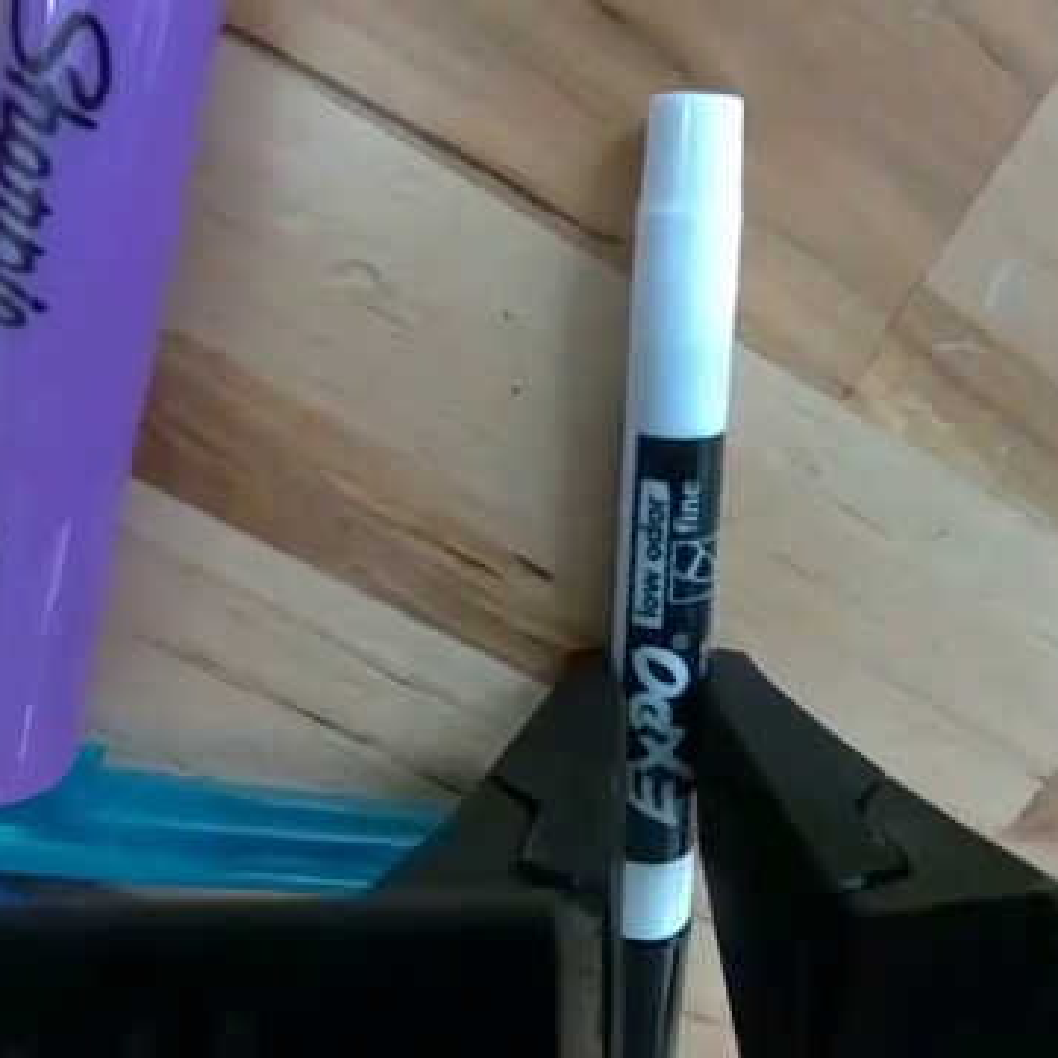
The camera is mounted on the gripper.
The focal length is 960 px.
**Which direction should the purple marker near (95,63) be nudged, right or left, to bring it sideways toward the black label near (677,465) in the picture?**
right

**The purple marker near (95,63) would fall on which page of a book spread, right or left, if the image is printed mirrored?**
right

